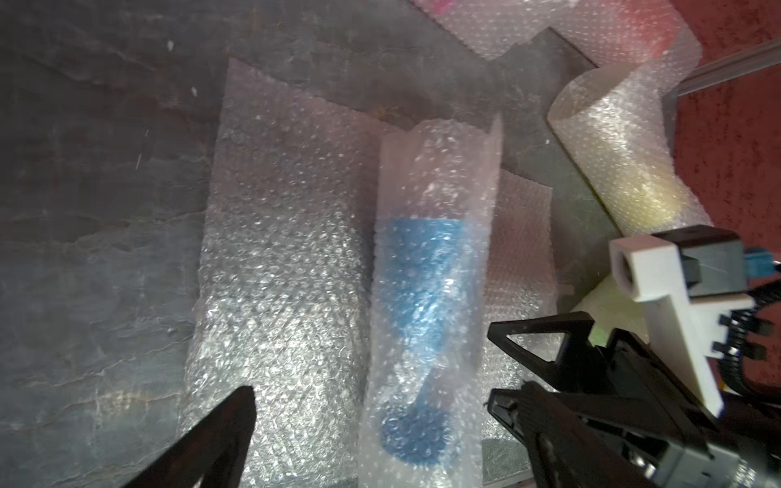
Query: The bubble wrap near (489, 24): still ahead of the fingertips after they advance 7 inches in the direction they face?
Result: yes
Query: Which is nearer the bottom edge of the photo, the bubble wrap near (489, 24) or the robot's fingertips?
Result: the robot's fingertips
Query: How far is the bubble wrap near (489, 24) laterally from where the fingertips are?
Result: right by 100 millimeters
